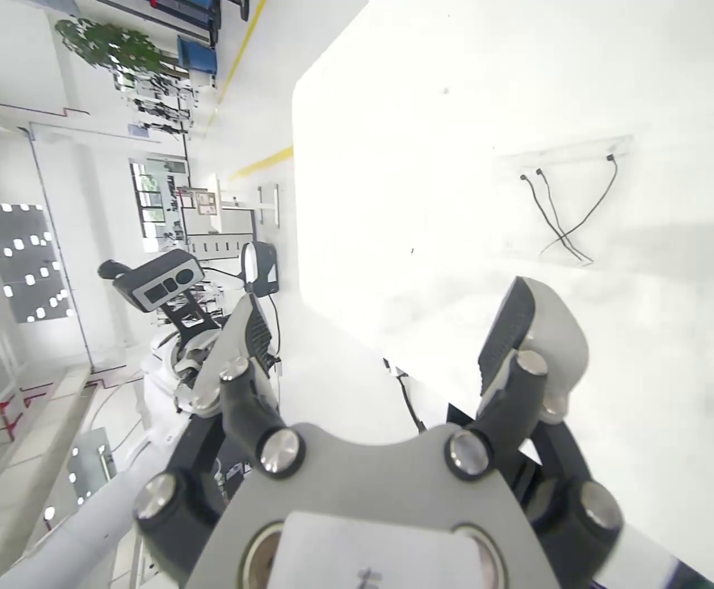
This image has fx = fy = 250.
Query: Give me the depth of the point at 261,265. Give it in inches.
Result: 111.9 inches
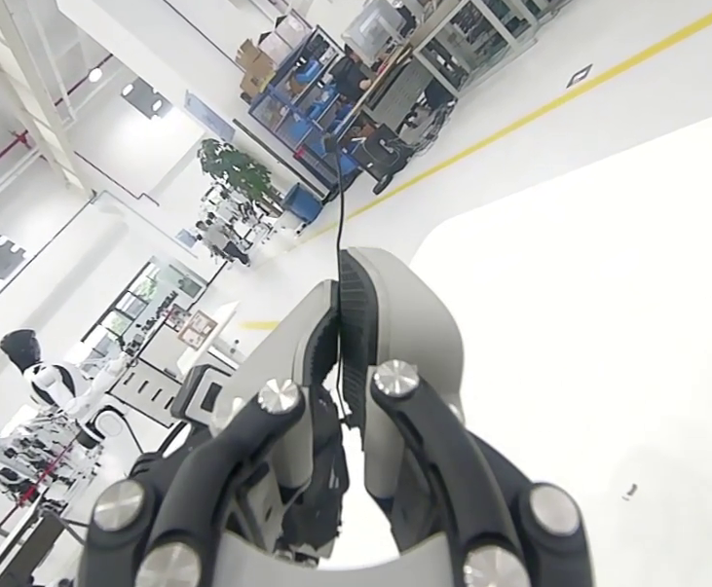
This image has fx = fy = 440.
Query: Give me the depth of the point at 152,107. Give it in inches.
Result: 248.0 inches
